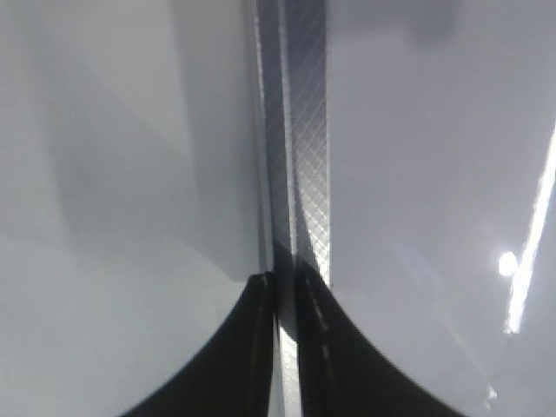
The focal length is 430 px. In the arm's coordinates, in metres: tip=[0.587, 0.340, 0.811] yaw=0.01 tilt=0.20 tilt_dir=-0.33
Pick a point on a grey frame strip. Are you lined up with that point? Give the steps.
Grey frame strip: pixel (301, 129)
Spot straight below the gripper: (281, 289)
Offset right in the image ≈ 0.004 m
Offset up in the image ≈ 0.048 m
Image right, in the arm's axes = (cos(yaw), sin(yaw)) = (cos(0.01), sin(0.01)) = (1.000, 0.010)
Image up, in the arm's axes = (-sin(yaw), cos(yaw)) = (-0.010, 1.000)
Move = offset right × image right + offset up × image up = 0.004 × (1.000, 0.010) + 0.048 × (-0.010, 1.000) = (0.004, 0.048) m
Target = tip + move = (0.587, 0.340) + (0.004, 0.048) = (0.591, 0.388) m
Distance to move = √(0.004² + 0.048²) = 0.048 m
Lined up (within 0.02 m)? 0.048 ≥ 0.02, so no
